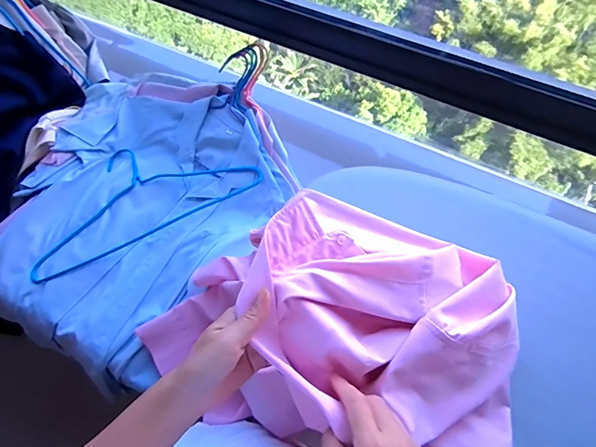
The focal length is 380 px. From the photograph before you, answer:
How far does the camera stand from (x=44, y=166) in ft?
2.423

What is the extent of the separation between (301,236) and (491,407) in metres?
0.270

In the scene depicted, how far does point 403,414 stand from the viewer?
33.7cm

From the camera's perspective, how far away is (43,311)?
645mm

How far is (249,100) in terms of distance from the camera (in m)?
0.722

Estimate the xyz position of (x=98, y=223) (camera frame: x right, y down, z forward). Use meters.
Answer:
(-0.361, -0.001, 0.692)

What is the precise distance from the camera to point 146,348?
0.600m

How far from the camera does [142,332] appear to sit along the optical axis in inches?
23.20

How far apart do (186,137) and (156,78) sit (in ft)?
0.545

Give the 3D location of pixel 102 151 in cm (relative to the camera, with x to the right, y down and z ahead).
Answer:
(-38.0, -14.0, 74.3)

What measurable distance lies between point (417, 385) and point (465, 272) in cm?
12.5

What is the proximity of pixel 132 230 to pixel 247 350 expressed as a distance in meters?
0.422

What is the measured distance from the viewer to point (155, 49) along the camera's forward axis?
36.30 inches

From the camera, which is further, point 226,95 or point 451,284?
point 226,95

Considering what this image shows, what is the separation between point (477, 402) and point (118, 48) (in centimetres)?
96.8

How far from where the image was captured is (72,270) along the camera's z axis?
2.172ft

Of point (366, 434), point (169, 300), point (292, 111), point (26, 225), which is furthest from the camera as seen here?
point (292, 111)

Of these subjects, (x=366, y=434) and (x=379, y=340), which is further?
(x=379, y=340)

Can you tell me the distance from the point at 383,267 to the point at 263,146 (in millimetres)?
382

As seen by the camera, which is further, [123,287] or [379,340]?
[123,287]

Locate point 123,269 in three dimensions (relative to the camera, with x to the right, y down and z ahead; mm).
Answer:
(-304, 80, 664)

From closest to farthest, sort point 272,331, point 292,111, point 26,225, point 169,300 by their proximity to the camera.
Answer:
1. point 272,331
2. point 169,300
3. point 26,225
4. point 292,111

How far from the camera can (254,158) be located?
68.1 centimetres
